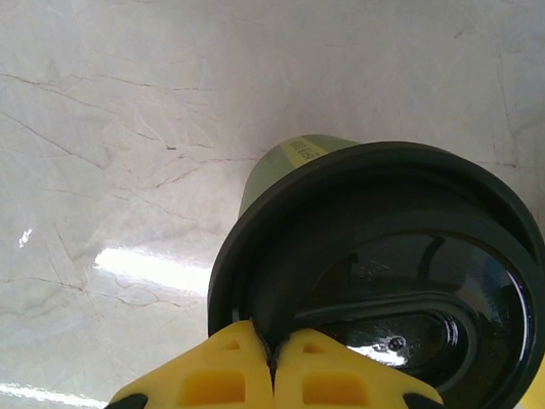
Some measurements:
Input: How far apart are point (33, 214) and point (322, 276) in real space, point to point? A rough figure will do.
Output: Approximately 170 mm.
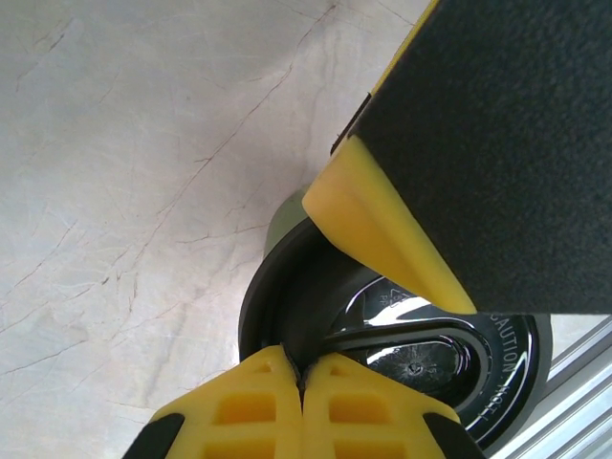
Input: How far apart are point (233, 382) and point (18, 38) in real space, point to point? A rough figure will do.
Output: Approximately 175 mm.
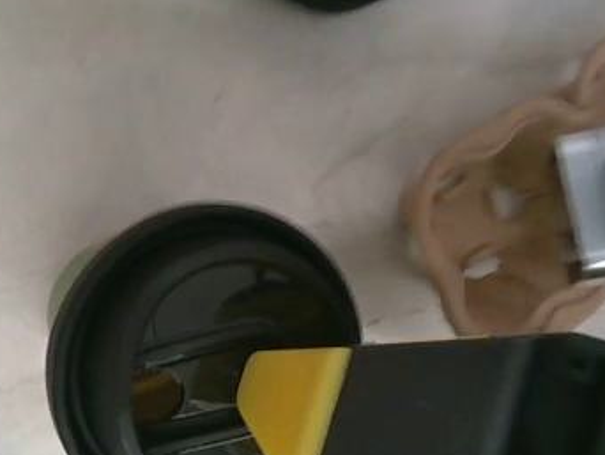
Input: How far apart are point (142, 92) and point (61, 431) in real space, point to point? A rough figure will do.
Output: Approximately 157 mm.
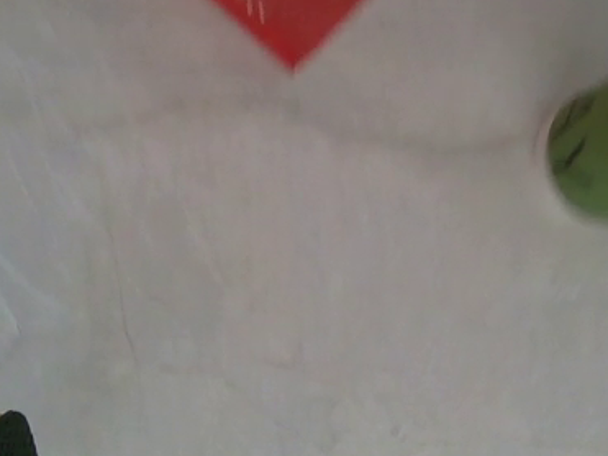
Input: How far apart are point (407, 446) and point (27, 87) in real space, point to point? A rough figure will do.
Output: Approximately 229 mm.
